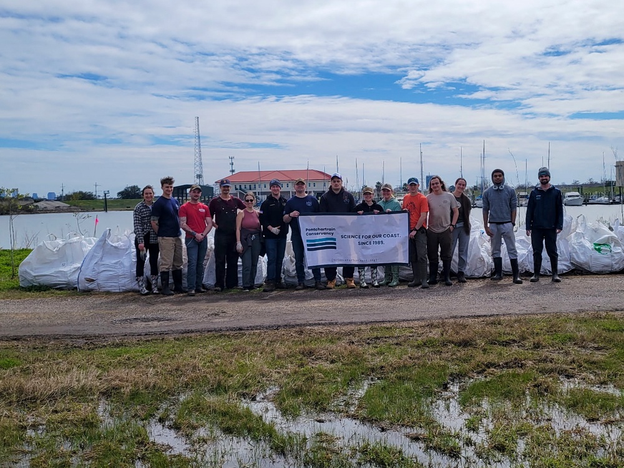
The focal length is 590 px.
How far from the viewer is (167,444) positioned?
4.38 meters

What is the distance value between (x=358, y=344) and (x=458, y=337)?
112cm

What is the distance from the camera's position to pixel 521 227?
13523 mm

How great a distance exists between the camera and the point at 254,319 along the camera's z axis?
8.28 metres

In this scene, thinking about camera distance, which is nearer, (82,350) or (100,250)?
(82,350)

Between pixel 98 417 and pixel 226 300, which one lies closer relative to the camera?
pixel 98 417

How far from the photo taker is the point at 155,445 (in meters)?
4.33

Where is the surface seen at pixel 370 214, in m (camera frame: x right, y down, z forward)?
(1.13, -0.38, 11.41)

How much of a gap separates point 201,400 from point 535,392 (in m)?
2.84

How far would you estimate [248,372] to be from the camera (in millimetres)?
5719

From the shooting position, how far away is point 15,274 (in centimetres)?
1361

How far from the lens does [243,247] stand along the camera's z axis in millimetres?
10914

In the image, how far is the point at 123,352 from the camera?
6.59m

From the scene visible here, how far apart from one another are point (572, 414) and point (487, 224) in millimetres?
6848

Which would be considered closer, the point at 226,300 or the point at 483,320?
the point at 483,320

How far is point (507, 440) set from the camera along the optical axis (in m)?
4.21

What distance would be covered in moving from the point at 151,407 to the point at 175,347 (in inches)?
68.3

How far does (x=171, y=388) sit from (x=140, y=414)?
535mm

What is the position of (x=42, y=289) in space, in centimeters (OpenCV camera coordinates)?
(-521, 107, 1146)

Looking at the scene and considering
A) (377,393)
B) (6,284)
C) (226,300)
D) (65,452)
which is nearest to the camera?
(65,452)

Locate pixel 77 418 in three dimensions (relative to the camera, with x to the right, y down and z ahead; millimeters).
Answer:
(-1880, 1479, 4766)

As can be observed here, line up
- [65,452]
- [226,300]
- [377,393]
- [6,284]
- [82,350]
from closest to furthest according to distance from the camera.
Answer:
1. [65,452]
2. [377,393]
3. [82,350]
4. [226,300]
5. [6,284]

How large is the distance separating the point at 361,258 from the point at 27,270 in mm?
6530
